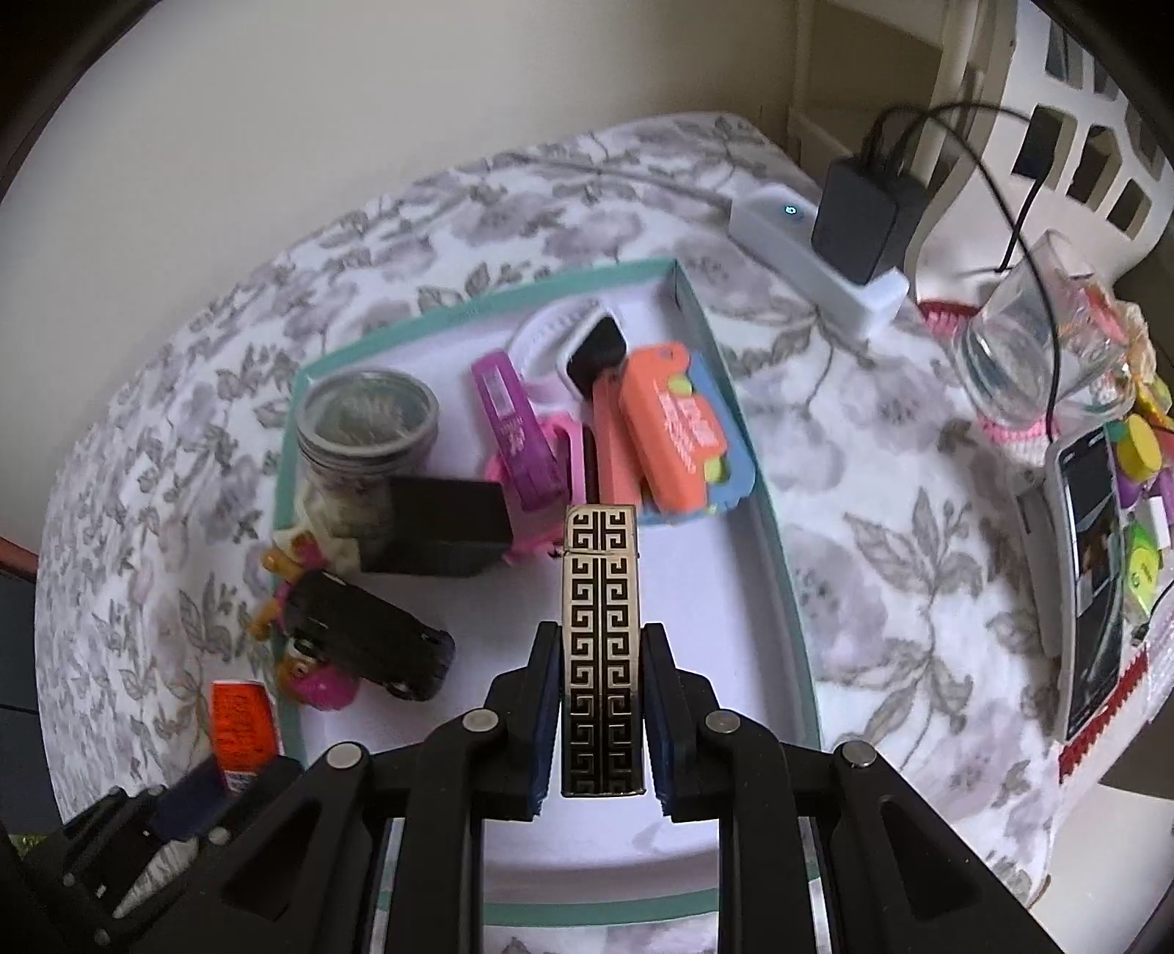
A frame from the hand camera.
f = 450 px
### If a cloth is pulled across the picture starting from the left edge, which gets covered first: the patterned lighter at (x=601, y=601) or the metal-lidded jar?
the metal-lidded jar

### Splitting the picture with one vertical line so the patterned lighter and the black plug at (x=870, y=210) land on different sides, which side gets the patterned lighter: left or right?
left

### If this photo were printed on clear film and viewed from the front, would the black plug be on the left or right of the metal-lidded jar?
right

